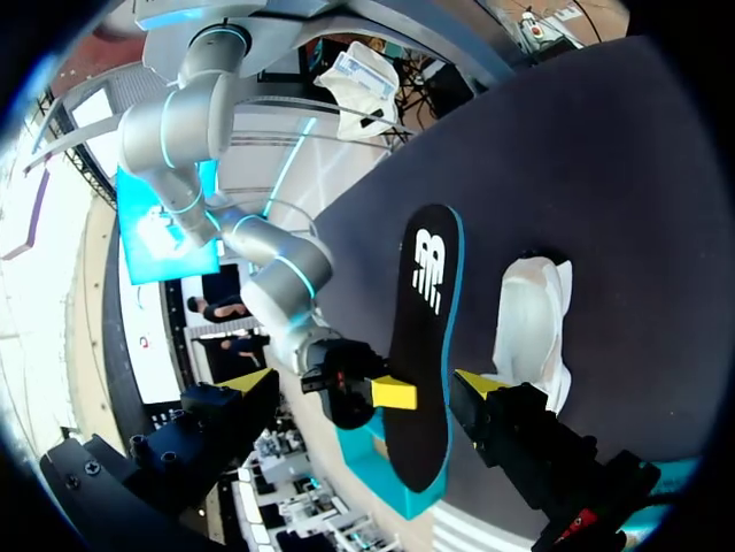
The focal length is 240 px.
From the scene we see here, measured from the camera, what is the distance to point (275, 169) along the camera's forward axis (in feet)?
12.747

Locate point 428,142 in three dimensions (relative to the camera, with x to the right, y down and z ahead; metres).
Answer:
(0.132, -0.290, 0.433)

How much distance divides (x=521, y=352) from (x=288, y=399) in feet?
23.238

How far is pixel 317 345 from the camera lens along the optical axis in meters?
0.308

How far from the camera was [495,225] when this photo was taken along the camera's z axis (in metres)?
0.350

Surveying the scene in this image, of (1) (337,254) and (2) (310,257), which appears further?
(1) (337,254)

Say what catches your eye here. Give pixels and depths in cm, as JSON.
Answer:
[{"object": "insole", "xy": [424, 335], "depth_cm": 17.5}]

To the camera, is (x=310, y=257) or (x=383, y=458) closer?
(x=310, y=257)

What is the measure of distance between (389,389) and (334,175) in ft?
8.425

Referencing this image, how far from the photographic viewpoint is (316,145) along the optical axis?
277.4 cm

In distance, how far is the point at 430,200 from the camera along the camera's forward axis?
46.3 cm

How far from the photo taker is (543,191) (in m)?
0.266

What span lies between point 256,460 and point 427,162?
7866 mm

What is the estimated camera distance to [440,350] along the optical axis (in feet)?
0.524

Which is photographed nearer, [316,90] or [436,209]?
[436,209]

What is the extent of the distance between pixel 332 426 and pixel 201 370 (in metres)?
5.120

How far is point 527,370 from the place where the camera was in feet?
0.785

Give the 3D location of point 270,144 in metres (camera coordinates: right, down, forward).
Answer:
(-1.482, -2.140, 3.148)
